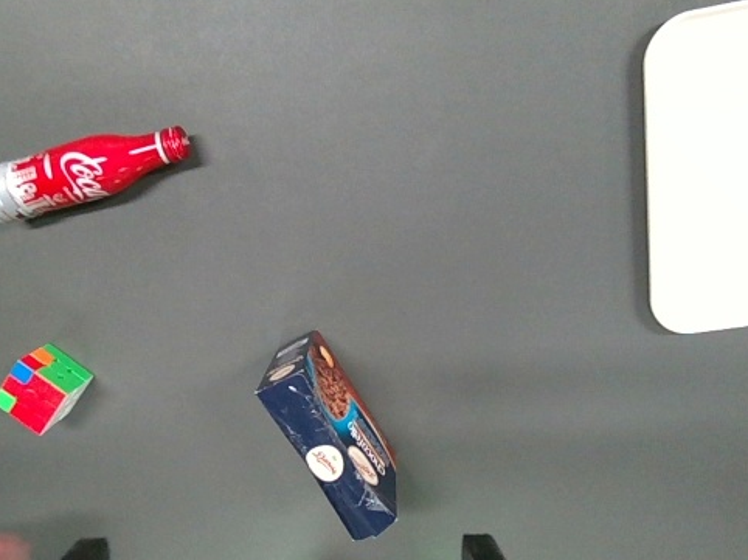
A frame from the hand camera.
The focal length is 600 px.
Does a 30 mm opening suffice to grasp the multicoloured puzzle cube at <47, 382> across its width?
No.
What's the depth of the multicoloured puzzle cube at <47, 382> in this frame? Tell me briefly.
From the viewpoint of this photo, the multicoloured puzzle cube at <47, 382> is 54.7 cm away.
